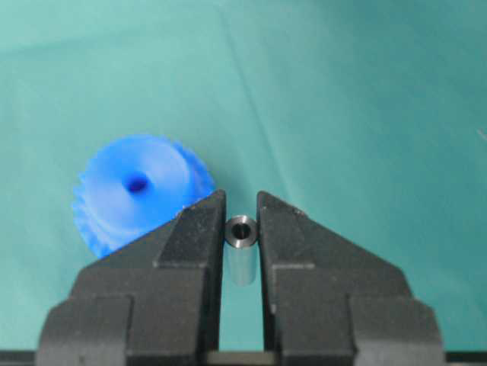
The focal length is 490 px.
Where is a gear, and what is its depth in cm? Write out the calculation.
Pixel: (138, 198)
Endpoints: (74, 219), (191, 151)
Apparent span = √((191 − 74)² + (219 − 151)²) = 135 px
True span ≈ 7.5 cm
Depth = focal length × true span ÷ apparent span = 490 × 7.5 ÷ 135 = 27.2 cm
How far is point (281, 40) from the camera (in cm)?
36.6
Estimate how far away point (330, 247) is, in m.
0.106
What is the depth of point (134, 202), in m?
0.259
